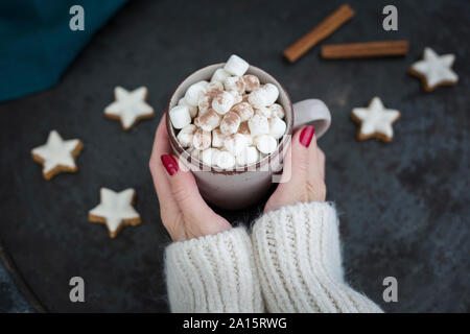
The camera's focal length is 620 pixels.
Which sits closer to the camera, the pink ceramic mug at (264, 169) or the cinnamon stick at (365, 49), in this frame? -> The pink ceramic mug.
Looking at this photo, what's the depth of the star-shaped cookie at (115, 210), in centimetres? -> Around 58.7 centimetres.
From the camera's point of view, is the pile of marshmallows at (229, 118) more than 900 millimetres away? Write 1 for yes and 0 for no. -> 0
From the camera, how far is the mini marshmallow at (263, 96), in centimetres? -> Roughly 41.4 centimetres.
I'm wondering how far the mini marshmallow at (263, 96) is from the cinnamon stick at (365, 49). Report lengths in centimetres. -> Looks like 26.3 centimetres.
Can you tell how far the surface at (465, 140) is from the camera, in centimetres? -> I'd say 61.4 centimetres.
